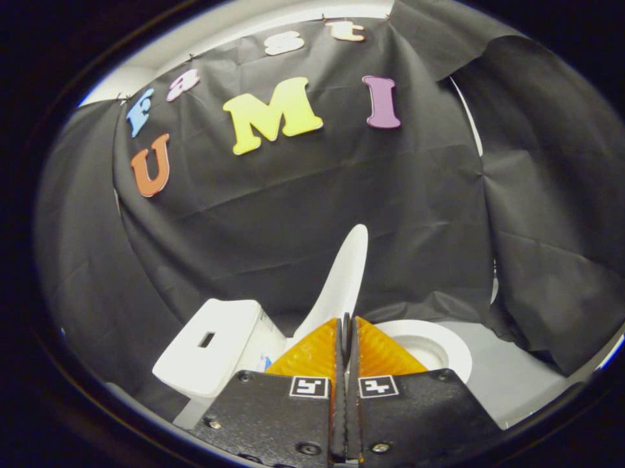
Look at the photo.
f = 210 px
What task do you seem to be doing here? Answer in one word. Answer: Unclear
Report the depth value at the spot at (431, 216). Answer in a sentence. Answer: The distance between the camera and the spot at (431, 216) comes out to 849 mm.
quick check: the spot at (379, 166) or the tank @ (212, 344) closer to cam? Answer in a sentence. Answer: Measured from the camera, the closer of the spot at (379, 166) and the tank @ (212, 344) is the tank @ (212, 344).
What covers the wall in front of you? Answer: The wall is covered with black sheeting that has colourful letters attached to it.
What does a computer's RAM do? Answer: It temporarily holds the data and programs that the computer is currently using.
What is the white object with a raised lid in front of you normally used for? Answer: It looks like a toilet, which is normally used for getting rid of human waste.
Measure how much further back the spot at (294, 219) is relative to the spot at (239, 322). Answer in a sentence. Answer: With the spot at (239, 322) set to zero depth, the spot at (294, 219) sits at 469 mm.
